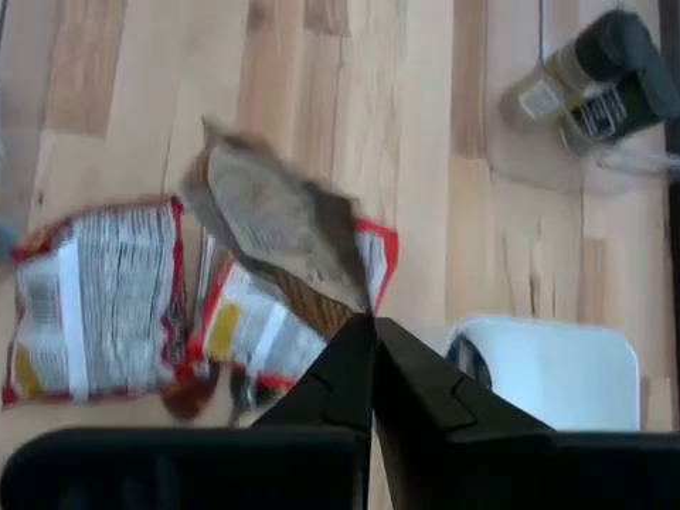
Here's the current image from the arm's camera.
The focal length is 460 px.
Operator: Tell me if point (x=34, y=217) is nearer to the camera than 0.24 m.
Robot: no
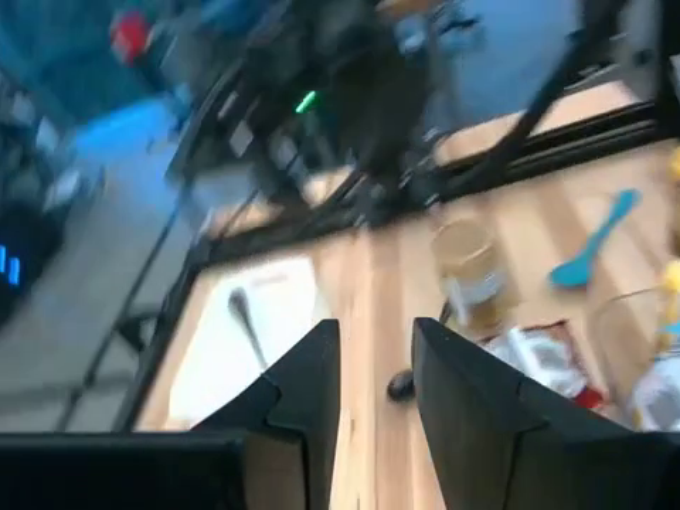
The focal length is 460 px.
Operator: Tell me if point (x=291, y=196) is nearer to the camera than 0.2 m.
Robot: no
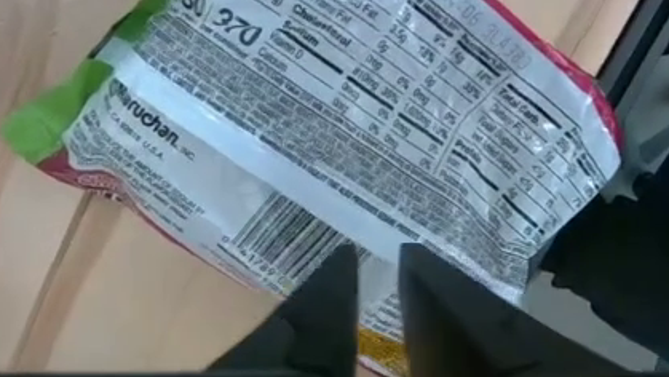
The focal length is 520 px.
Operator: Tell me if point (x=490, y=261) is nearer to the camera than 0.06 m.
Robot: no
